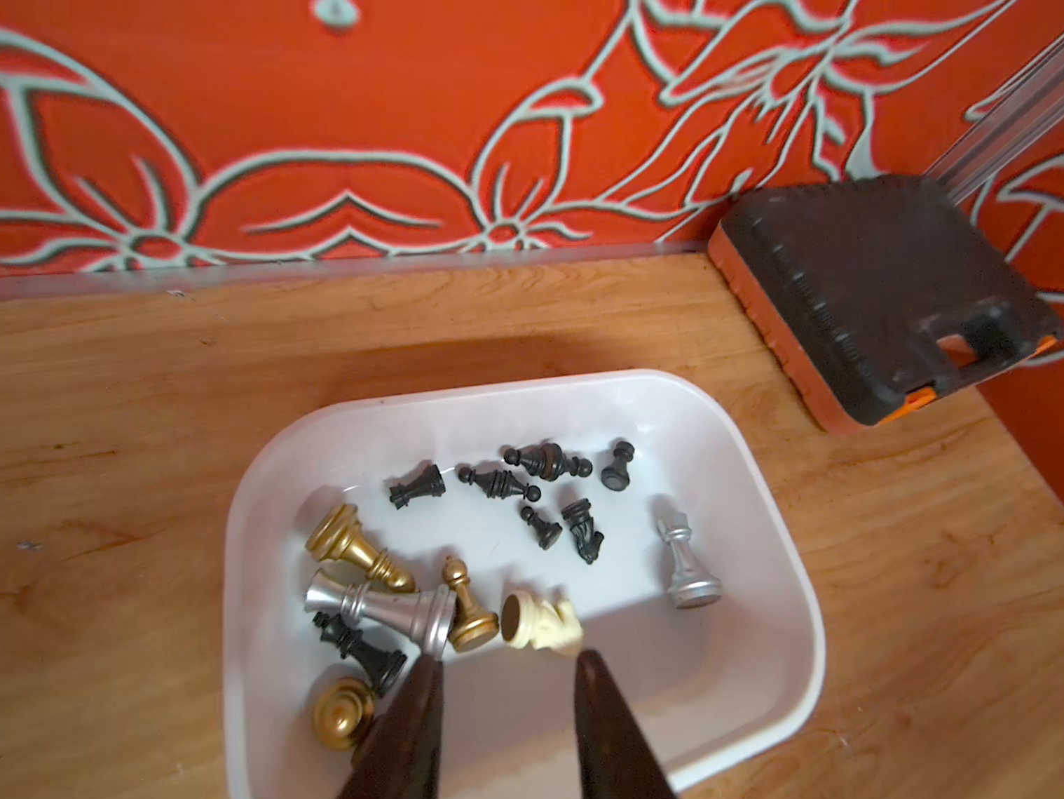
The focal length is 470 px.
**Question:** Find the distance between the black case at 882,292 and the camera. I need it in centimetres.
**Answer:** Around 36.0 cm.

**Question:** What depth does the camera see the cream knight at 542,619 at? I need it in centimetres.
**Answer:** I'd say 23.1 cm.

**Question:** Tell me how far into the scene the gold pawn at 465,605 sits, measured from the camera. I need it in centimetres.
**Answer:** I'd estimate 22.4 cm.

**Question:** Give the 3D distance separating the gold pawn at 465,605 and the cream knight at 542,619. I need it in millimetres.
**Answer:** Around 39 mm, point to point.

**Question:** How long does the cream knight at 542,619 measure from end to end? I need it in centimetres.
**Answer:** 4.3 cm end to end.

